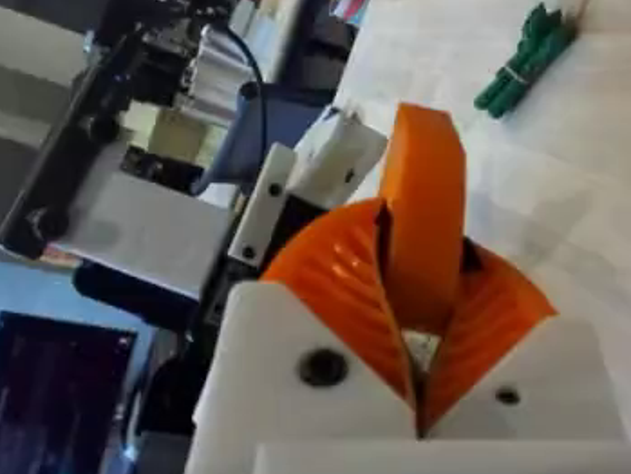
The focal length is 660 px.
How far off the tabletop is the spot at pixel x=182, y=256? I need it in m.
Its height is 0.215 meters.

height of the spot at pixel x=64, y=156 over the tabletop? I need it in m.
Its height is 0.293 meters.

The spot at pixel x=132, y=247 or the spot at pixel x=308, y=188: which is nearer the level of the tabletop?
The spot at pixel x=308, y=188 is lower.

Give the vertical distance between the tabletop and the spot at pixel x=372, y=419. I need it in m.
Its height is 0.213 meters.

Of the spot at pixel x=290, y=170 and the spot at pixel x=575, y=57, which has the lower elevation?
It's the spot at pixel x=575, y=57.

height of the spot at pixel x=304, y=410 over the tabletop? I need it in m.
Its height is 0.223 meters.

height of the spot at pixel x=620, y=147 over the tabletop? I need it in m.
It's 0.000 meters up.

